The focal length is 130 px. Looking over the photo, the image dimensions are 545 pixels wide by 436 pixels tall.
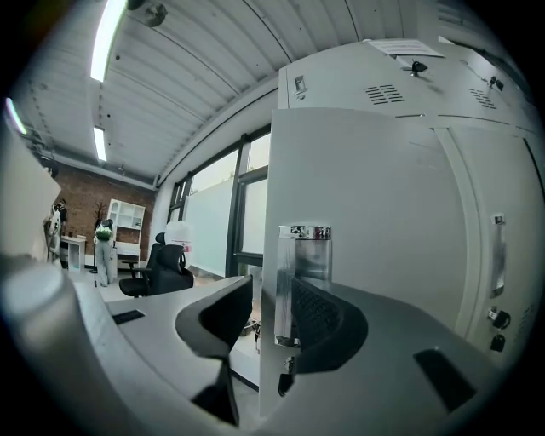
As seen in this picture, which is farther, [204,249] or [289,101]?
[204,249]

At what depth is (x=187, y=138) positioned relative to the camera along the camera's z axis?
1.88 m

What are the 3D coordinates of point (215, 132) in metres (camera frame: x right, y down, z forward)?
(-0.800, -1.196, 1.556)

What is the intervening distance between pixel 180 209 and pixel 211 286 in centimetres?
295.8

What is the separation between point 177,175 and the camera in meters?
2.65

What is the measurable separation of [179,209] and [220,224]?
5.793ft

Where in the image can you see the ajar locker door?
(365, 204)

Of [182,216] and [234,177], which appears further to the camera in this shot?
[182,216]

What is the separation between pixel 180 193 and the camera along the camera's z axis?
272.6 cm

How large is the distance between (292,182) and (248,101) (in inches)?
66.11

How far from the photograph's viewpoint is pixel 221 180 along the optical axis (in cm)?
177.9

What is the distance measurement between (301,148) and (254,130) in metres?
1.80

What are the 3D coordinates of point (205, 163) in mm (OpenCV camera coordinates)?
(-1242, -994, 2185)

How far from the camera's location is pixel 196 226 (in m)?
1.93

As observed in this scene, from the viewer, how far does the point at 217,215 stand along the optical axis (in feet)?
5.32

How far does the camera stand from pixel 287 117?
0.13m

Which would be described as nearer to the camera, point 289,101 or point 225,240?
point 289,101

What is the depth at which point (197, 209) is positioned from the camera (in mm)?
1999
